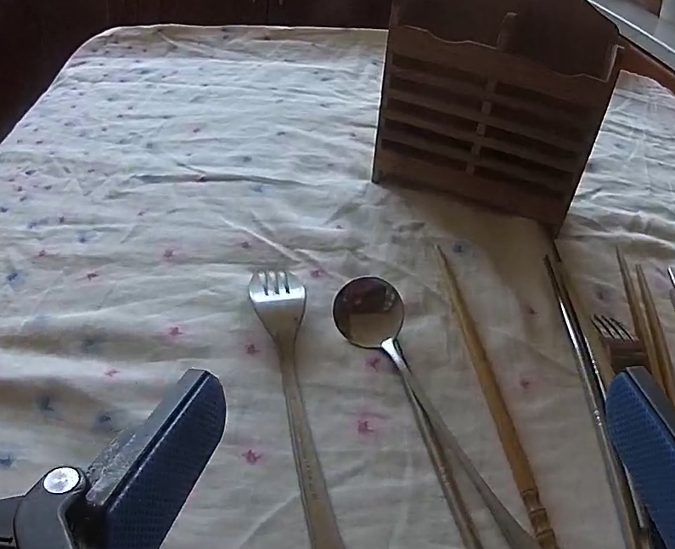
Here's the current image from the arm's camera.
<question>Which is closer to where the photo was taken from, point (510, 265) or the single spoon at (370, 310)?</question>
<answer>Should be the single spoon at (370, 310).</answer>
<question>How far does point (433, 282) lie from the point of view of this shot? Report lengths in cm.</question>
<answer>It's 30.0 cm away.</answer>
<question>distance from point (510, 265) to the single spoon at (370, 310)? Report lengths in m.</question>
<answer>I get 0.107 m.</answer>
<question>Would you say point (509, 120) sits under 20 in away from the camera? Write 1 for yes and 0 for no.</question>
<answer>1</answer>
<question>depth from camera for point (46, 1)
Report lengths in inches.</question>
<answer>Roughly 44.5 in.</answer>
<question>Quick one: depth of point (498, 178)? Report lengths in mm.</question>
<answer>Somewhere near 338 mm.</answer>
